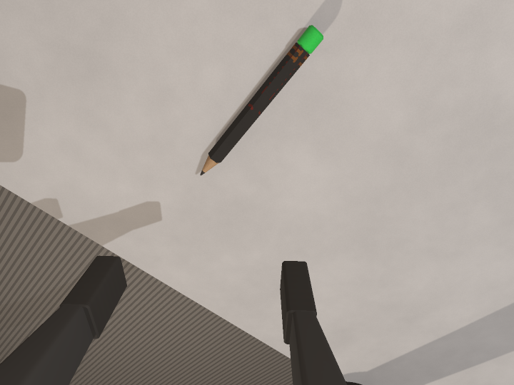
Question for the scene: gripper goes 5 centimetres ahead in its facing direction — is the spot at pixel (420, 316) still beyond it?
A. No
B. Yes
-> B
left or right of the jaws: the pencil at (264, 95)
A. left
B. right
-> B
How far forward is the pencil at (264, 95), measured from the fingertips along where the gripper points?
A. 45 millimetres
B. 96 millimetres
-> B
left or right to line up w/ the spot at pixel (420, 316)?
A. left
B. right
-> B
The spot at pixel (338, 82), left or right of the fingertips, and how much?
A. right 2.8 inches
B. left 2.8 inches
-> A
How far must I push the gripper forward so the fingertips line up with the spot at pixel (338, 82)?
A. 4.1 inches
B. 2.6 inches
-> A
